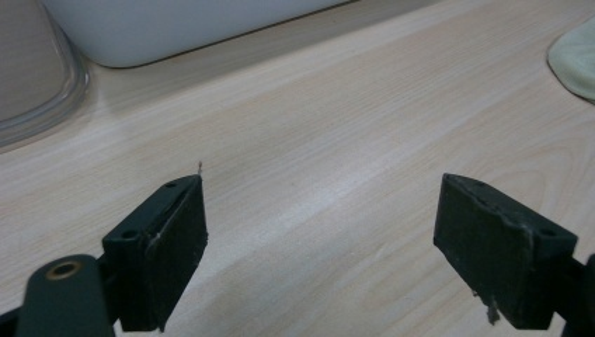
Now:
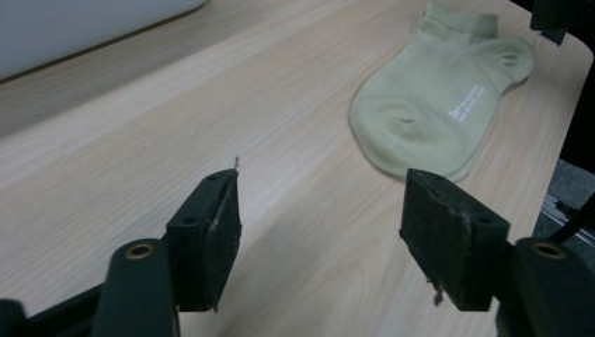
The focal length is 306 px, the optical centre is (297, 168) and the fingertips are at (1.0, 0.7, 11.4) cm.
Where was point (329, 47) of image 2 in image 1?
[522, 12]
